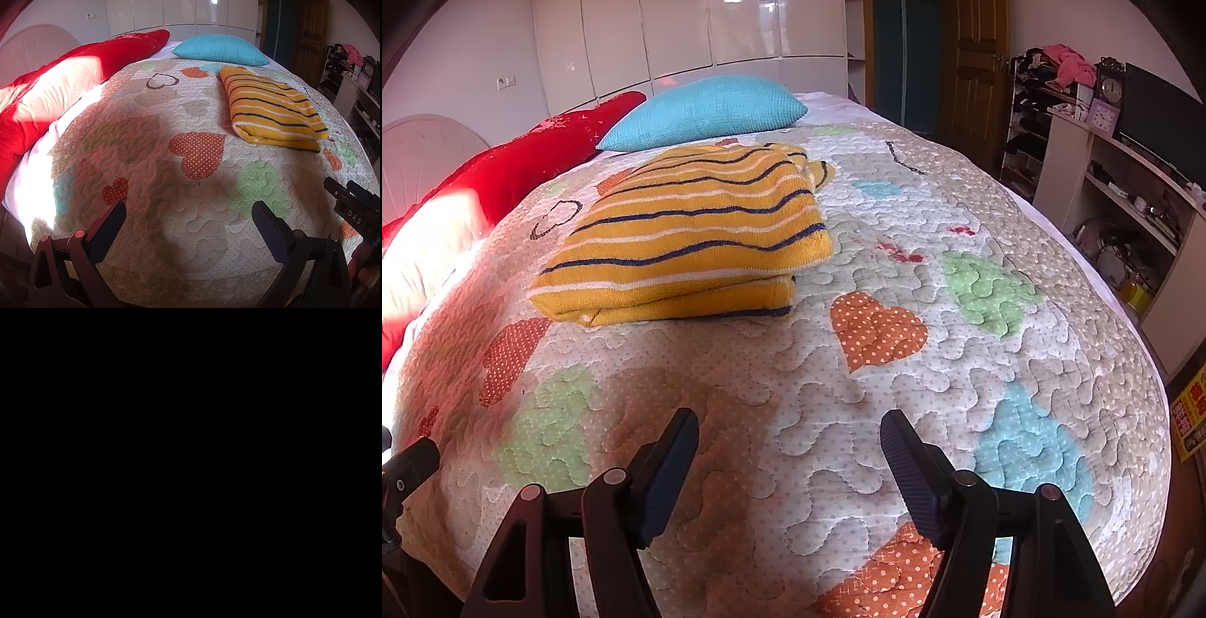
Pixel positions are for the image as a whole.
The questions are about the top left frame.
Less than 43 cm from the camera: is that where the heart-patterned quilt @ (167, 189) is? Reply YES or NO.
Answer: YES
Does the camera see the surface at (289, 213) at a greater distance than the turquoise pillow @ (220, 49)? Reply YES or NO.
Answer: NO
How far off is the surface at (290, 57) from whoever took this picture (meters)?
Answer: It's roughly 2.07 m from the lens.
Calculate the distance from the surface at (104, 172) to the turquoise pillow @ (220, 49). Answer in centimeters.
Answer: roughly 62 cm
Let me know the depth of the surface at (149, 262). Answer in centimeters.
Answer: That's 12 cm.
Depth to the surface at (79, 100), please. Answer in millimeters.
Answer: Somewhere near 401 mm.
